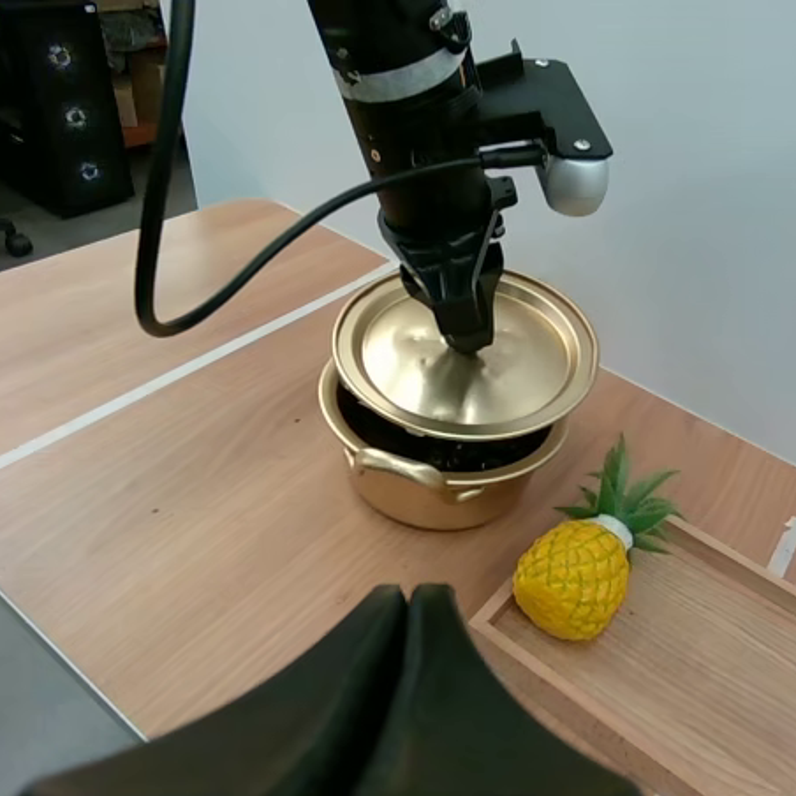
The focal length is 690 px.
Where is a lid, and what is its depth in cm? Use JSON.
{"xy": [502, 391], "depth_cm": 42.0}
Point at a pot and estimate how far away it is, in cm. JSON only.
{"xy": [375, 467], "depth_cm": 36.8}
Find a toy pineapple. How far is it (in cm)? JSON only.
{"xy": [573, 576], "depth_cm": 36.1}
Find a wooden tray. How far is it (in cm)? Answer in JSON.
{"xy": [791, 729], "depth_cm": 37.3}
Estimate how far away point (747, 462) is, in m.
0.552
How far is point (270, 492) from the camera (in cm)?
45.8
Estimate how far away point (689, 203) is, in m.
0.501
